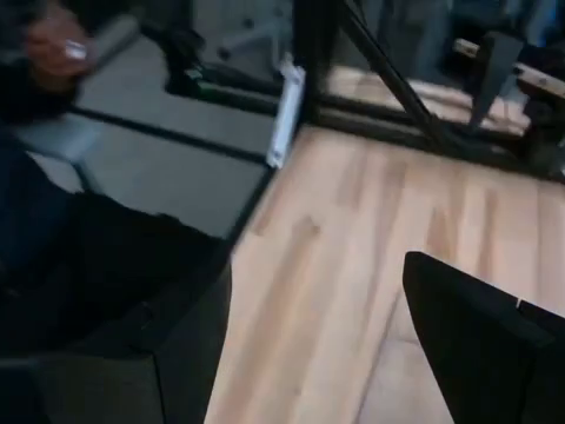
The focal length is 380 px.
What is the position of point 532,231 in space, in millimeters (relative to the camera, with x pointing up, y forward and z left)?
(-26, 502, -337)

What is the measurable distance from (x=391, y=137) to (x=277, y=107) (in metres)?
0.201

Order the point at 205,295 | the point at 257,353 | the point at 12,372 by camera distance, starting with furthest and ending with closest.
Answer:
the point at 257,353 → the point at 205,295 → the point at 12,372

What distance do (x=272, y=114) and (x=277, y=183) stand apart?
161 millimetres

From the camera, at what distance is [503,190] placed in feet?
1.799

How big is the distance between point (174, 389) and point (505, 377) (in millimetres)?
57

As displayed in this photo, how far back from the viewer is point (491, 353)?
6.7cm

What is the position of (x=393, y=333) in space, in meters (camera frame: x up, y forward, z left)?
(-0.137, 0.427, -0.126)

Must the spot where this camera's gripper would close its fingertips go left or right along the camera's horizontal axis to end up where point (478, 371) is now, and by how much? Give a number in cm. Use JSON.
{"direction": "right", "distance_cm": 2.4}

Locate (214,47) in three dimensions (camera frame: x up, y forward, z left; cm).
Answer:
(29.8, 69.1, 12.2)

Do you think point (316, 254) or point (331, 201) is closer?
point (316, 254)

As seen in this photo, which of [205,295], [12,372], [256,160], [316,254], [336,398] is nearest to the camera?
[12,372]

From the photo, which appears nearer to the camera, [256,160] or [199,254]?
[199,254]

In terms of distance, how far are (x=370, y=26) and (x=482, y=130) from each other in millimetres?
249

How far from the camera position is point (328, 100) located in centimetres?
66.0

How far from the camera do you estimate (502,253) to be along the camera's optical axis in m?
0.484

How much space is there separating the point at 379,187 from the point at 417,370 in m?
0.258

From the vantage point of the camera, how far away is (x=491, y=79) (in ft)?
0.887

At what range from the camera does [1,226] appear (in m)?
0.615

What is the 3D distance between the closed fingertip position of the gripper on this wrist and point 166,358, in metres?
0.056

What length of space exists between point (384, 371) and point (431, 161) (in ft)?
1.095

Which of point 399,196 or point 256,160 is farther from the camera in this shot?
point 256,160

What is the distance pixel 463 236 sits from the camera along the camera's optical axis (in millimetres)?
503

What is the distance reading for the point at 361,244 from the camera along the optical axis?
50.1cm

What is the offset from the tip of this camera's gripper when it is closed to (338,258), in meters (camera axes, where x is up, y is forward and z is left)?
(-0.042, 0.381, -0.059)

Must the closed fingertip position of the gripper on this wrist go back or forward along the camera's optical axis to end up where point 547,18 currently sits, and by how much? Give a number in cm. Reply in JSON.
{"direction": "forward", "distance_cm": 16.4}

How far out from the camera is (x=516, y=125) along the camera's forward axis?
1.932 ft
